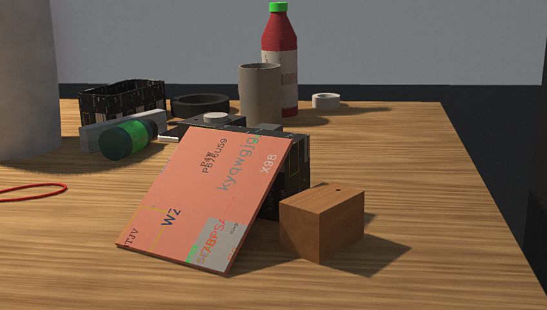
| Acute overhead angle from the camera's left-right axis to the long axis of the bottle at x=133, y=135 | 70° |
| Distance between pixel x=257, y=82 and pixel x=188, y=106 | 15 cm |
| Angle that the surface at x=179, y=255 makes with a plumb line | 56° |
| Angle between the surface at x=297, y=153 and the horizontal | 90° |
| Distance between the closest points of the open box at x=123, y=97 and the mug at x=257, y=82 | 13 cm |
